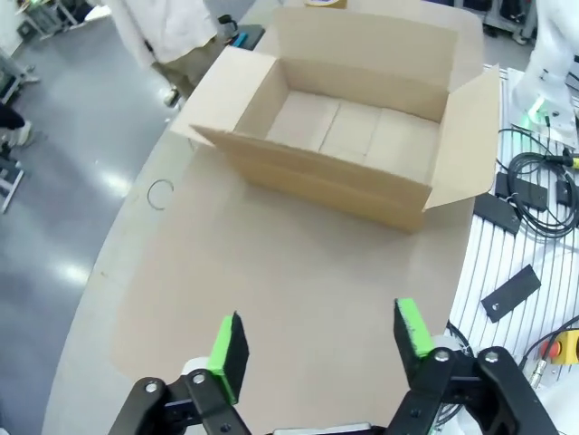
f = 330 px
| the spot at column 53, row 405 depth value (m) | 1.481 |
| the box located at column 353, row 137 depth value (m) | 0.642 |
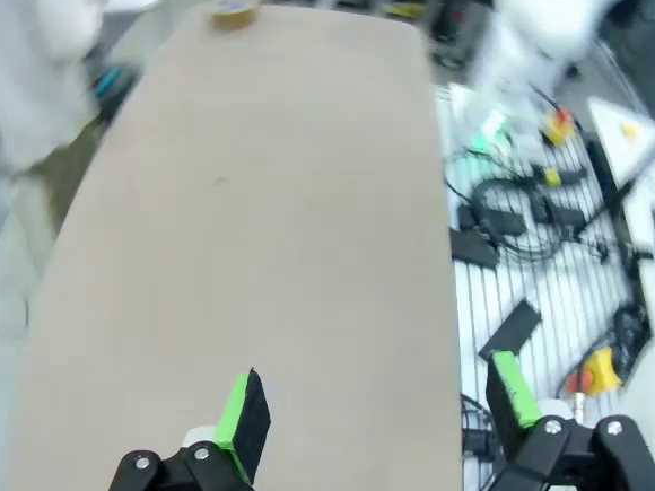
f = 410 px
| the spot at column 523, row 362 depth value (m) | 0.660 |
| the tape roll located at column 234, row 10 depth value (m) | 0.804 |
